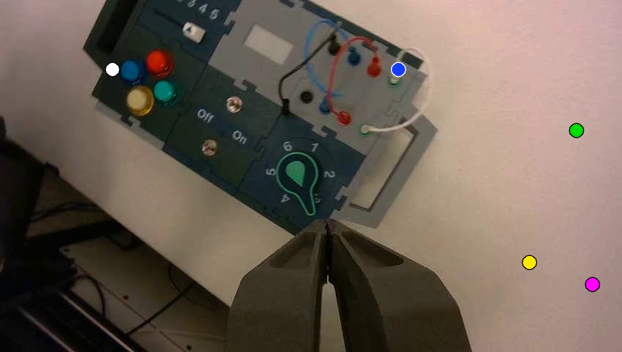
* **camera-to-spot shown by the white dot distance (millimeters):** 365
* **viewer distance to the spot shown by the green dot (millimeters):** 337
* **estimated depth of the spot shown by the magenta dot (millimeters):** 348
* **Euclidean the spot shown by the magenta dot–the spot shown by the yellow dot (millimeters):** 67
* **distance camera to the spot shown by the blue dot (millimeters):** 313
